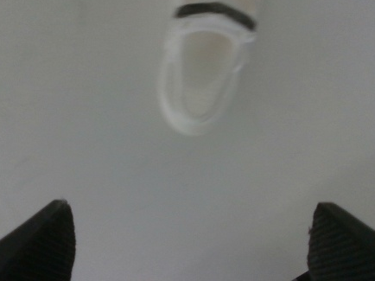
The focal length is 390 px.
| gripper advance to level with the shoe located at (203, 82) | 12.3 centimetres |
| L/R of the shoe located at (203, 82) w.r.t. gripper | right |
